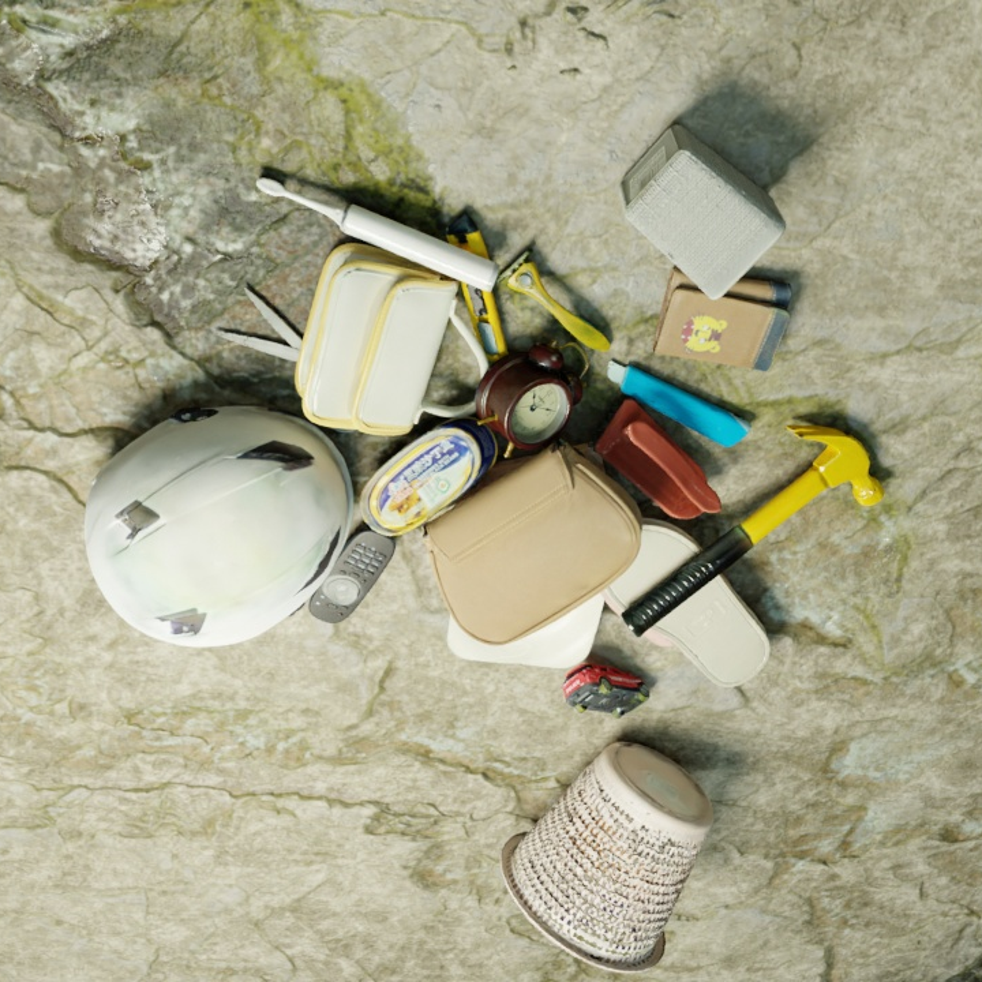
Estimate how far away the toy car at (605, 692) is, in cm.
141.7
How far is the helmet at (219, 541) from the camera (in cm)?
116.8
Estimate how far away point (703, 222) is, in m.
1.032
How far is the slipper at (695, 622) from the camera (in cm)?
133.8
